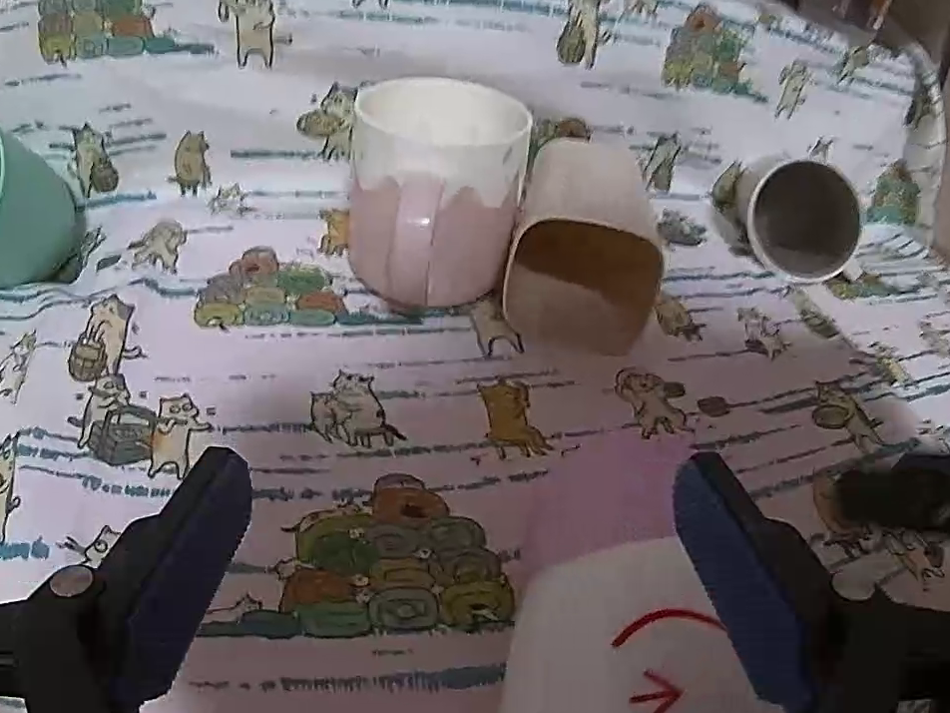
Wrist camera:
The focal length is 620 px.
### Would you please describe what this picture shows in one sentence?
A gripper with two dark jaws reaches over a patterned fabric where several cups are standing or lying on their sides.

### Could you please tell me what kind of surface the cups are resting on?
A cloth printed with cartoon cats

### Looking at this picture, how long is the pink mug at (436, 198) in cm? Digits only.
11.9

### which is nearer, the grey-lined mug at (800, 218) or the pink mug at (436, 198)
pink mug

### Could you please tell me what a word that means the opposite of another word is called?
An antonym

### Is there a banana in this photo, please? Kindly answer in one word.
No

